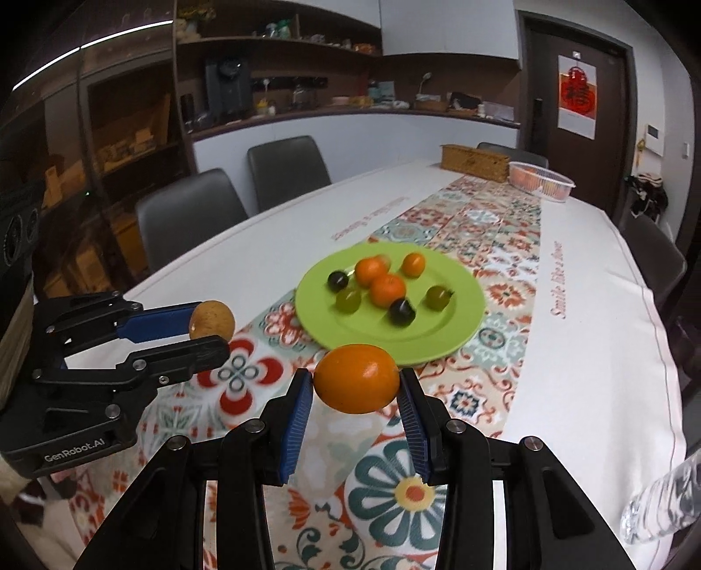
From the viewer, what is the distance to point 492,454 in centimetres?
6.4

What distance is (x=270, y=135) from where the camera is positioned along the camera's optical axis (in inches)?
38.85

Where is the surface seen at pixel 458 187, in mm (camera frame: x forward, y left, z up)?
(704, -305, 336)

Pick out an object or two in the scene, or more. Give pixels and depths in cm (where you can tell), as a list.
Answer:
- clear bottle (661, 504)
- brown fruit (212, 319): 12.2 cm
- green plate (460, 316): 27.4 cm

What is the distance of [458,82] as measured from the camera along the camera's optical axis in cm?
144.8

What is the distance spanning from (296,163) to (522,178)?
913 millimetres

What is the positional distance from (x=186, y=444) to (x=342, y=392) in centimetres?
6.2

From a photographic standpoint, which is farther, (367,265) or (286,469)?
(367,265)

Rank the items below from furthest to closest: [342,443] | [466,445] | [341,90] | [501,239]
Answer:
[341,90] > [501,239] > [342,443] > [466,445]

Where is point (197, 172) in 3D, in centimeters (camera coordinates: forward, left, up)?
(81.3, 59.8, 49.3)

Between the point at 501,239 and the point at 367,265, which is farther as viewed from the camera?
the point at 501,239

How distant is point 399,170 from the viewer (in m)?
0.876

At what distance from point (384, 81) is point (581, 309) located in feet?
7.888

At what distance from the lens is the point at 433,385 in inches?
9.01

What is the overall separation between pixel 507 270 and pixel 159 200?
0.971 m

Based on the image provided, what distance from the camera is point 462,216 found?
0.528m

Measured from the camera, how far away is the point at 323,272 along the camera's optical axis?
34.7 cm

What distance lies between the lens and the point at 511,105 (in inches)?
52.59
